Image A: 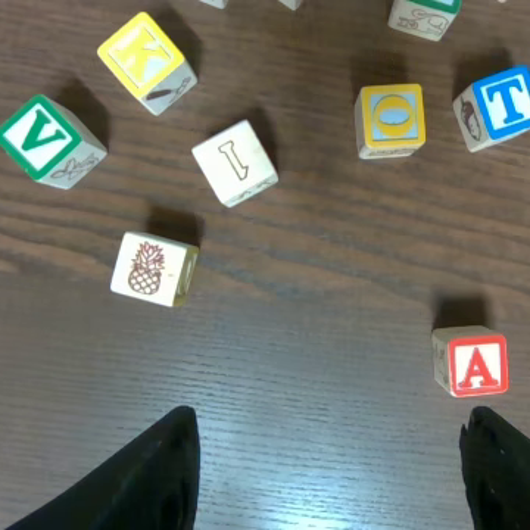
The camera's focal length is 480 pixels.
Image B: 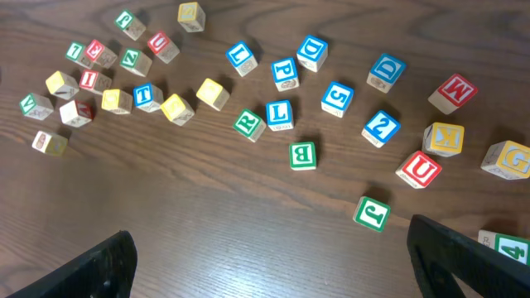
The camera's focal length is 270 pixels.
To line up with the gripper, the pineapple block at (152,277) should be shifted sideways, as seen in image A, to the right.
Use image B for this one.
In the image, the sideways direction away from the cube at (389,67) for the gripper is left.
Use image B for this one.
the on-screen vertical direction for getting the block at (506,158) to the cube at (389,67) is up
